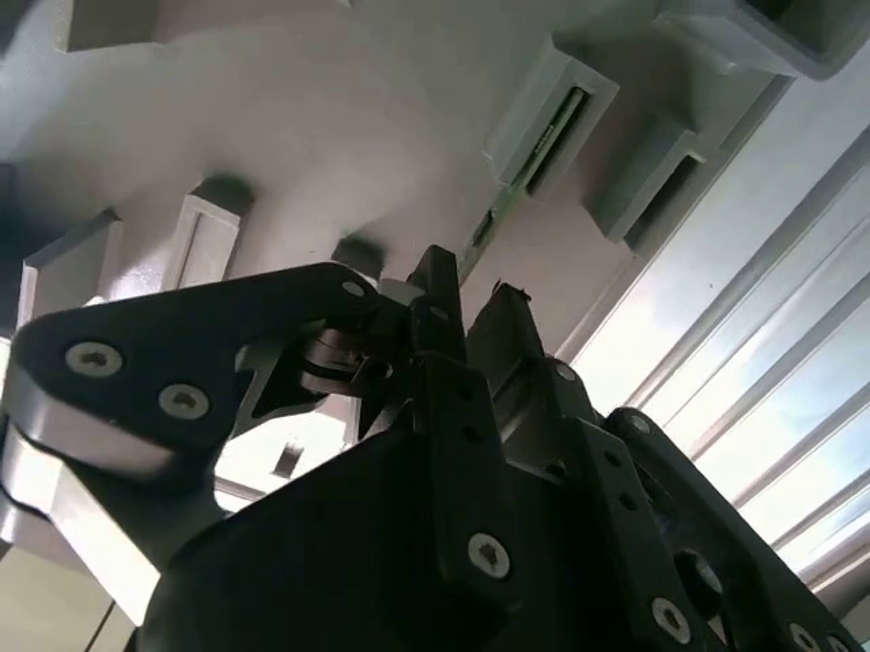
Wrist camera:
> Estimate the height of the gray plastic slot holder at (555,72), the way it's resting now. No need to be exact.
Around 3 centimeters.
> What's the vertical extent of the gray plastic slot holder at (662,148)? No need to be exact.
Around 3 centimeters.
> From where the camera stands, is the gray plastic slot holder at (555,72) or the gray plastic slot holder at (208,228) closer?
The gray plastic slot holder at (555,72).
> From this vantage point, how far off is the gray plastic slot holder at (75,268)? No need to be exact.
Around 17 centimeters.
